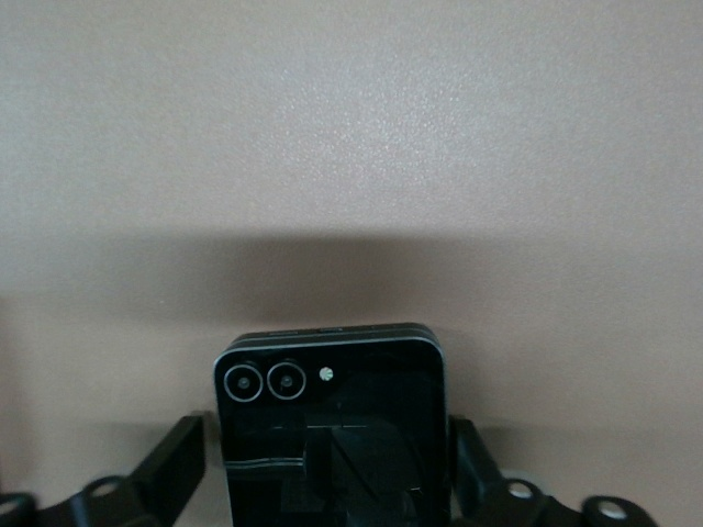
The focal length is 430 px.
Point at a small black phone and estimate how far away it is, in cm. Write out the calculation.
Position in the image: (333, 412)
Opposite edges: (221, 436), (448, 423)
Size in pixels = sqrt((448 - 221)^2 + (436 - 423)^2) = 227 px
Actual size ≈ 7.0 cm
Depth = focal length * actual size / size in pixels = 430 * 7.0 / 227 = 13.3 cm
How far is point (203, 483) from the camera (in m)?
0.150
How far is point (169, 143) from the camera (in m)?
0.133
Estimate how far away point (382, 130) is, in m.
0.131
